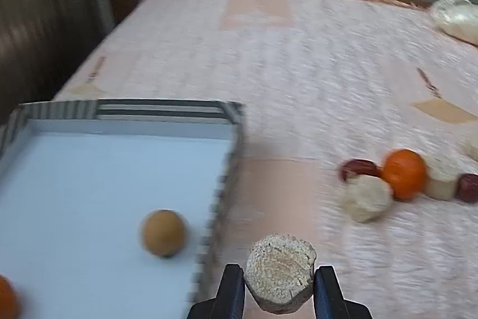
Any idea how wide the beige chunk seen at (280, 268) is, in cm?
2.3
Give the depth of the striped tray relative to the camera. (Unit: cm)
25.3
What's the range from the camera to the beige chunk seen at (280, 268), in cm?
11.2
